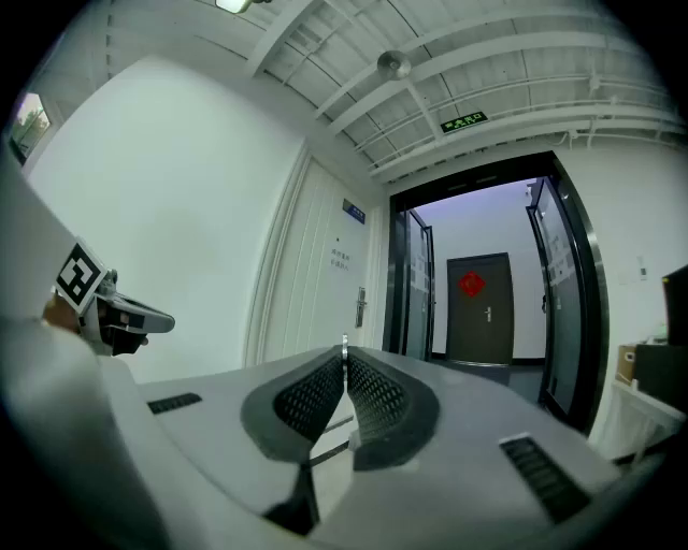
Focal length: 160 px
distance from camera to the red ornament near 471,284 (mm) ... 3102
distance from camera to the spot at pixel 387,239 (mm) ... 1765
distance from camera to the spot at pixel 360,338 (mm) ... 1315
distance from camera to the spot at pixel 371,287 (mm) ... 1434
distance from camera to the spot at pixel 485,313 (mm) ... 2723
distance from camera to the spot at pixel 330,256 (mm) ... 1180
